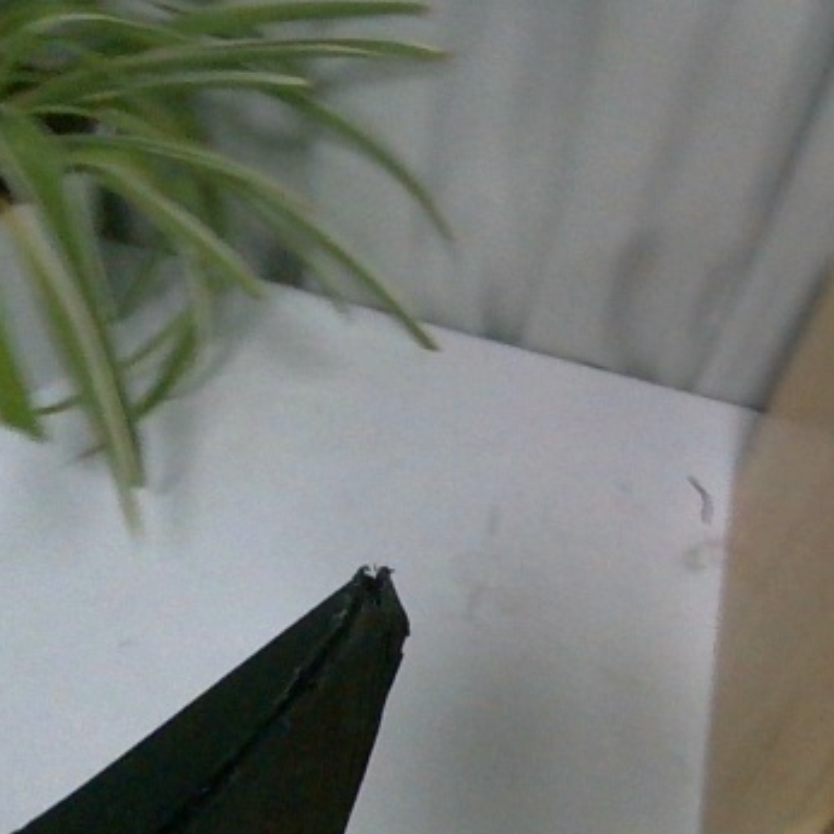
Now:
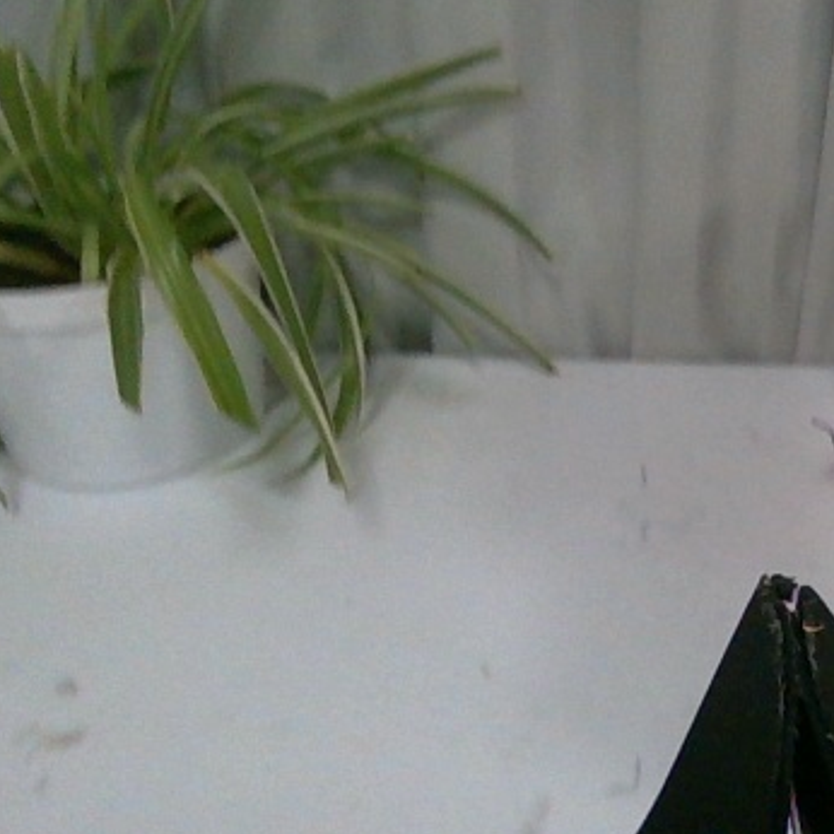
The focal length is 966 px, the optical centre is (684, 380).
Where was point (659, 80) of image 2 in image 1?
[609, 93]
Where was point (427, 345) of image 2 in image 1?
[298, 283]
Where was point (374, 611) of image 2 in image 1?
[152, 654]
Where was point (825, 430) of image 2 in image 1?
[700, 495]
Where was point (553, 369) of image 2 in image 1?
[431, 345]
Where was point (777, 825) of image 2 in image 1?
on the gripper
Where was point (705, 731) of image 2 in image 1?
on the gripper
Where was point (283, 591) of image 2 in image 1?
[54, 608]
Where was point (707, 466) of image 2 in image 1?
[563, 519]
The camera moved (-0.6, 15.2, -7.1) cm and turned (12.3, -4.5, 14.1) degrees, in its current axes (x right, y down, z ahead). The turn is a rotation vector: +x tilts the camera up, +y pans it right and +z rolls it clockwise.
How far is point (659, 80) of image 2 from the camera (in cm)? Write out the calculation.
Match in image 1: (609, 93)
Lens distortion: small
With the camera's turn undone = (609, 93) rotated by (-12.3, 4.5, -14.1) degrees = (646, 324)
Shift in y = 324 − 80 = 244 px
Pixels from centre = 324 − 380 = -56 px
Depth = (focal length × move down − pixels from centre × move ahead) / shift = (966 × 15.2 − (-56) × (-7.1)) / 244 = (14683.2 − 397.6) / 244 = 14285.6 / 244 = 58.5 cm
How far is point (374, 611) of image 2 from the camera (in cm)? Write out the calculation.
Match in image 1: (152, 654)
Lens distortion: small
With the camera's turn undone = (152, 654) rotated by (-12.3, 4.5, -14.1) degrees = (311, 1004)
Shift in y = 1004 − 611 = 393 px
Pixels from centre = 1004 − 380 = 624 px
Depth = (focal length × move down − pixels from centre × move ahead) / shift = (966 × 15.2 − 624 × (-7.1)) / 393 = (14683.2 − (-4430.4)) / 393 = 19113.6 / 393 = 48.6 cm
